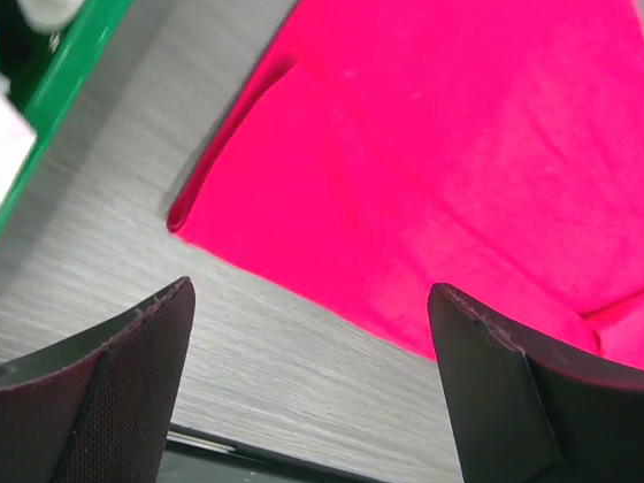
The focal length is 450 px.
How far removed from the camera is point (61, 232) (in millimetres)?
233

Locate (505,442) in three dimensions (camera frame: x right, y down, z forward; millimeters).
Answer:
(37, 41, 92)

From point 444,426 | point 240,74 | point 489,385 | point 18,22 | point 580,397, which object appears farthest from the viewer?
point 444,426

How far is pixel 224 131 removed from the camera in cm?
24.7

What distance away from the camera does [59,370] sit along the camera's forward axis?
0.076 m

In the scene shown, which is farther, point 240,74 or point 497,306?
point 497,306

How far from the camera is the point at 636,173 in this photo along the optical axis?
16.40 inches

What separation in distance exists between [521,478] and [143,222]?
220mm

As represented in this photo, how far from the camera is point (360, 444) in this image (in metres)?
0.398

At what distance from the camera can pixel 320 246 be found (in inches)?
11.80

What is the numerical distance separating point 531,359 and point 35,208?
23.3cm

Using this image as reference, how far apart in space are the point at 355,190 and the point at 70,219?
165 mm

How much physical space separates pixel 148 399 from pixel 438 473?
1.458 ft

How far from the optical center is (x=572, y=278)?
43.3 centimetres

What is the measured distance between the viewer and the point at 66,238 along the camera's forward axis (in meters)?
0.235

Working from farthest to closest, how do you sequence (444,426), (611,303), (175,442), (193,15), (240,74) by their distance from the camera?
1. (611,303)
2. (444,426)
3. (175,442)
4. (240,74)
5. (193,15)

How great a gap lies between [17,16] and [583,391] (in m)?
0.213

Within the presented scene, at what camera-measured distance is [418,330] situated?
37.1 centimetres

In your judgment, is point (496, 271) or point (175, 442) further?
point (496, 271)

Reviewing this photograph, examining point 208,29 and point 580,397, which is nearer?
point 580,397

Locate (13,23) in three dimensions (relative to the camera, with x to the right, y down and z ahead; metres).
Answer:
(-0.117, -0.083, 0.168)

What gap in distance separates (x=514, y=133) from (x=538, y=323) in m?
0.202

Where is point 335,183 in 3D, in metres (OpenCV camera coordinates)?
(0.008, -0.037, 0.286)
